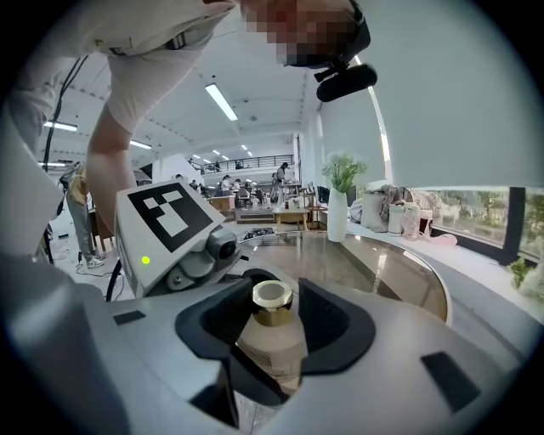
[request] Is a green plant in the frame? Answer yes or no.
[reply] Yes.
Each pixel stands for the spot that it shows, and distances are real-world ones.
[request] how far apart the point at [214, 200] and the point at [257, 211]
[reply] About 4.7 ft.
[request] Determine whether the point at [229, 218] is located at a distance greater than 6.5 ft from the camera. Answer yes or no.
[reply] Yes.
